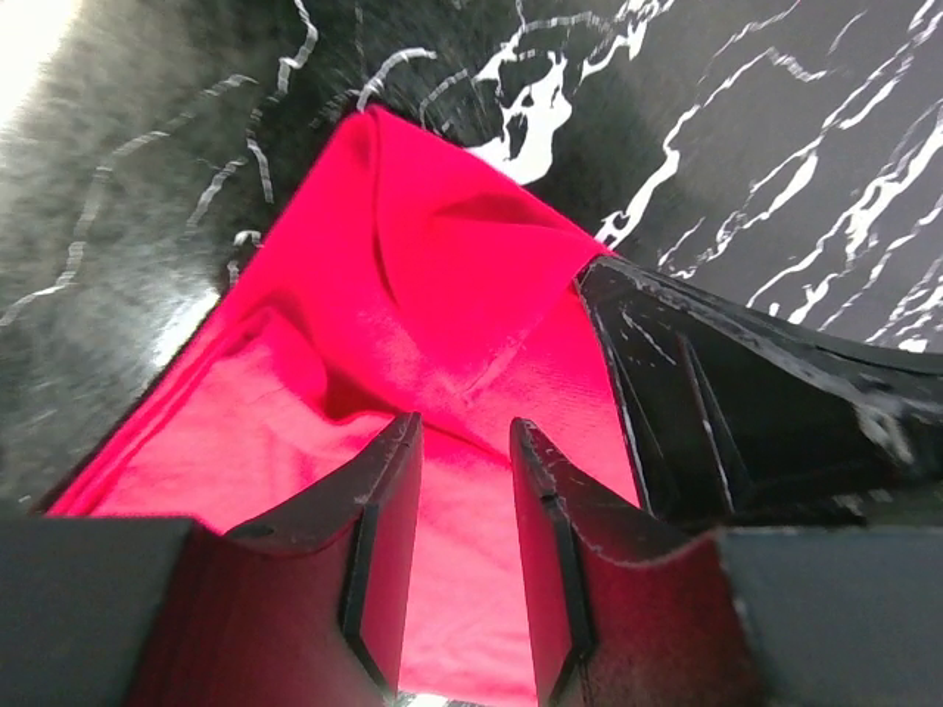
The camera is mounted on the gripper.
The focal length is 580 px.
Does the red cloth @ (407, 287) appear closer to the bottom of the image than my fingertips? no
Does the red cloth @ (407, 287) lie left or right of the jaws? left
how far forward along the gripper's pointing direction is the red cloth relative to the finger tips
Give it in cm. 5.0 centimetres
